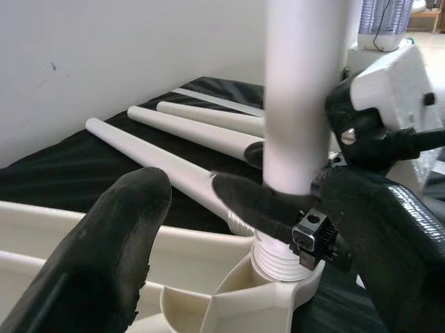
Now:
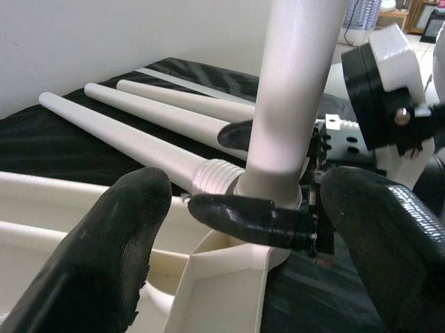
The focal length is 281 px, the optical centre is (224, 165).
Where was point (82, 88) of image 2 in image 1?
[125, 111]
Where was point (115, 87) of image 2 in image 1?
[155, 108]
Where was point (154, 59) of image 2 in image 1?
[188, 79]
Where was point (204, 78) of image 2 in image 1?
[238, 95]
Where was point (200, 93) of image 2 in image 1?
[235, 110]
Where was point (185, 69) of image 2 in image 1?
[219, 87]
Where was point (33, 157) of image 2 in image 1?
[81, 180]
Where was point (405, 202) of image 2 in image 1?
on the gripper
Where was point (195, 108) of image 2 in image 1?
[231, 126]
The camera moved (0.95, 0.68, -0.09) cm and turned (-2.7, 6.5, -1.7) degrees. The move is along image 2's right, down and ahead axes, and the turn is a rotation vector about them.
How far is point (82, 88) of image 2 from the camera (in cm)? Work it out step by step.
Match in image 1: (125, 111)
Lens distortion: small
Without the rotation = (125, 111) rotated by (2.7, -6.5, 1.7) degrees = (88, 91)
Parallax in x = 88 - 82 = 6 px, too small to triangulate
Estimated depth: about 56.4 cm
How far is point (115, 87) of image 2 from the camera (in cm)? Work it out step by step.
Match in image 1: (155, 108)
Lens distortion: small
Without the rotation = (155, 108) rotated by (2.7, -6.5, 1.7) degrees = (121, 89)
Parallax in x = 121 - 115 = 6 px, too small to triangulate
Estimated depth: about 56.7 cm
